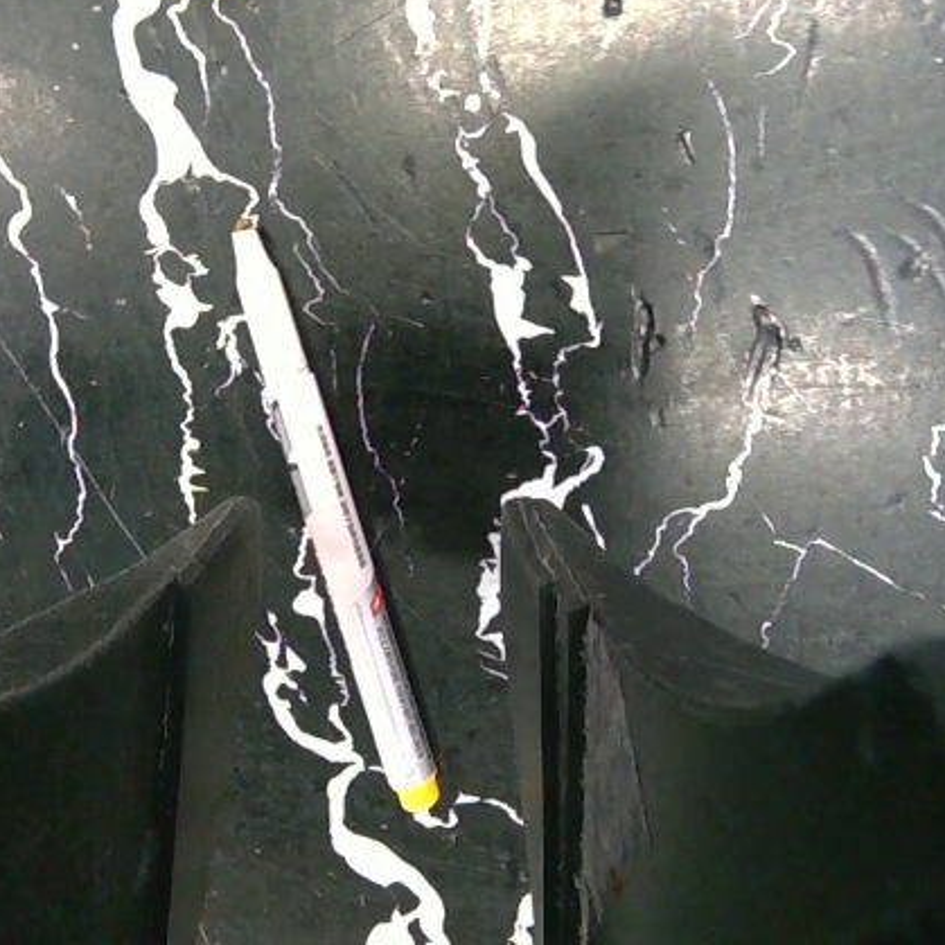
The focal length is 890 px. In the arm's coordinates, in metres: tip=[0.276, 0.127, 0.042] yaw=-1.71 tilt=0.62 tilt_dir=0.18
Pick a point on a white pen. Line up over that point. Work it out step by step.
White pen: pixel (298, 409)
Spot straight below the gripper: (415, 453)
Error right in the picture ≈ -0.021 m
Error up in the picture ≈ 0.010 m
Picture right, in the arm's axes = (cos(yaw), sin(yaw)) = (cos(-1.71), sin(-1.71)) = (-0.139, -0.990)
Picture up, in the arm's axes = (-sin(yaw), cos(yaw)) = (0.990, -0.139)
Move = error right × picture right + error up × picture up = -0.021 × (-0.139, -0.990) + 0.010 × (0.990, -0.139) = (0.013, 0.019) m
Target = tip + move = (0.276, 0.127) + (0.013, 0.019) = (0.289, 0.146) m
Length of the move = √(0.013² + 0.019²) = 0.023 m
Lined up before moving (within 0.02 m)? 0.023 ≥ 0.02, so no
